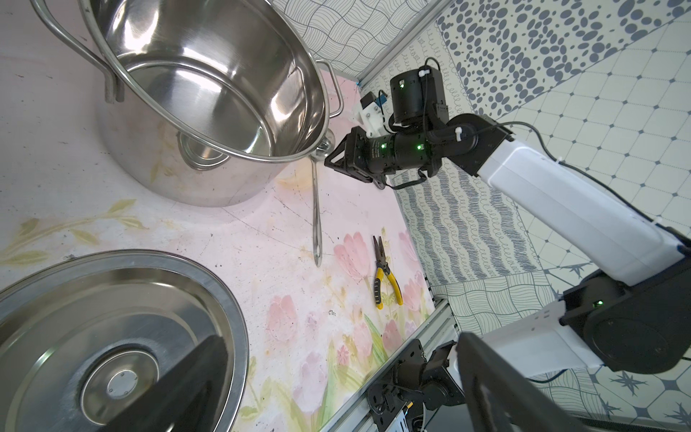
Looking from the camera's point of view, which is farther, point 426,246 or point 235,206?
point 426,246

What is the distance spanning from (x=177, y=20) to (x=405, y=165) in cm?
38.4

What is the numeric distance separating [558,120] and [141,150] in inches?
29.59

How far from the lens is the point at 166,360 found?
0.896 ft

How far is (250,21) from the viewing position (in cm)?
37.3

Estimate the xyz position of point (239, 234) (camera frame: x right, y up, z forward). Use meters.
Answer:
(-0.163, -0.035, 0.389)

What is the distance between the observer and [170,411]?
0.066 meters

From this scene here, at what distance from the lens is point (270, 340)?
1.211 feet

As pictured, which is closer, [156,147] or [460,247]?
[156,147]

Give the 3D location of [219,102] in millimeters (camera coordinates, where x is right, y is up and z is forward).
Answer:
(-217, 180, 432)

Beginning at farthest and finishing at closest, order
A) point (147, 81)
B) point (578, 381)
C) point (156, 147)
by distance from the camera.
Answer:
point (578, 381), point (147, 81), point (156, 147)

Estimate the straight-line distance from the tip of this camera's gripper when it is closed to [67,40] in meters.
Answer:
0.274

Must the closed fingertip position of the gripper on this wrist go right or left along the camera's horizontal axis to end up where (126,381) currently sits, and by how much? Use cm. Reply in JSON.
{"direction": "left", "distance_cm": 21.6}

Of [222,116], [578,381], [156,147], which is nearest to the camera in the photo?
[156,147]

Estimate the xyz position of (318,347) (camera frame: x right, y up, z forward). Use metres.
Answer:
(-0.039, -0.221, 0.417)

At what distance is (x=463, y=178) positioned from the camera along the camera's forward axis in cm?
67.9

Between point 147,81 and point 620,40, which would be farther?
point 620,40

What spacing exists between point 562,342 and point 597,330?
0.135ft

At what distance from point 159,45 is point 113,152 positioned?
176 mm

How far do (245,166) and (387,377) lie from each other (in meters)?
0.454

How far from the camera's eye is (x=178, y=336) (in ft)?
0.944

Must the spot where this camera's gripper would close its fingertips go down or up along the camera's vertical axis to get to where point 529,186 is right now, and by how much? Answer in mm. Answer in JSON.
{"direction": "up", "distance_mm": 77}

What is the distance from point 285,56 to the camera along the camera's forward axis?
397mm

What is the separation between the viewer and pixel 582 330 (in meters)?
0.267

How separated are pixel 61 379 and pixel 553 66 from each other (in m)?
0.893

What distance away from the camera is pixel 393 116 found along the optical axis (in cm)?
37.2

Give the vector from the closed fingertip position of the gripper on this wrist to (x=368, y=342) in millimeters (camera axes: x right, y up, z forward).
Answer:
(56, -201, 397)
